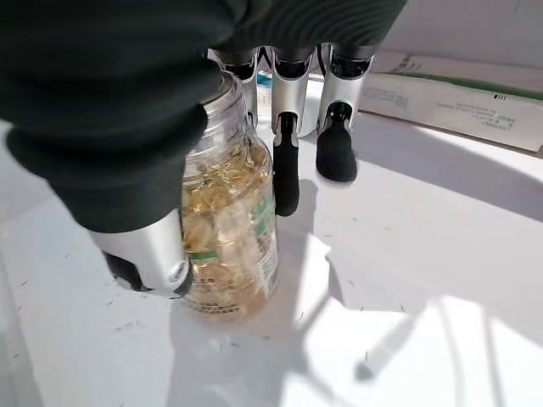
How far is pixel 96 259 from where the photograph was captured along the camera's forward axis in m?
0.186

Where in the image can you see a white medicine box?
[458,97]

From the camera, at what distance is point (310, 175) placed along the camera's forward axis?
0.665 feet

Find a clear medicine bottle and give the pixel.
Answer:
(228, 230)
